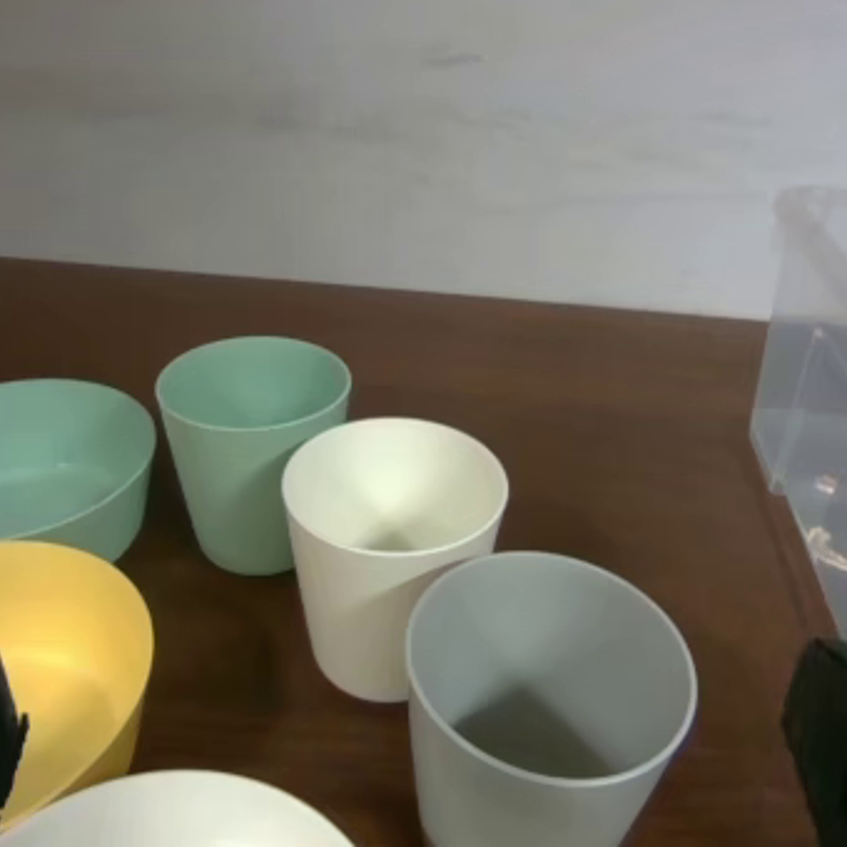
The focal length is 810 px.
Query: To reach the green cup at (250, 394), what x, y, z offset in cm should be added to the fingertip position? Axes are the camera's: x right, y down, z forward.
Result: [-7.3, -3.6, 27.6]
